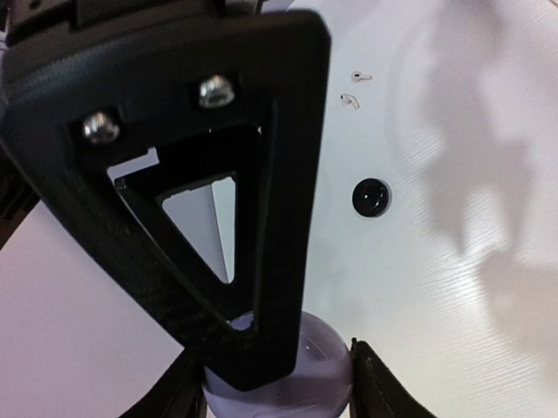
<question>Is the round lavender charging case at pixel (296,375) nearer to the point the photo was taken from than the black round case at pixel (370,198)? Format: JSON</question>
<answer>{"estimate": true}</answer>
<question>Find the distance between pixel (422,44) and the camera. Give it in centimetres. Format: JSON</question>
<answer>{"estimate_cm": 33.0}</answer>
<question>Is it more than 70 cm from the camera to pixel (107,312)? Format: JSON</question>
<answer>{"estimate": false}</answer>
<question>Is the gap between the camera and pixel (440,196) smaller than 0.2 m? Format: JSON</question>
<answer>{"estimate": false}</answer>
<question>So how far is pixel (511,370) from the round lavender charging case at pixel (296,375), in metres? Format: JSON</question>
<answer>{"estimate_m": 0.298}</answer>
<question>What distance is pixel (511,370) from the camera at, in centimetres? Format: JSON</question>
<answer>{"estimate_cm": 20.5}</answer>
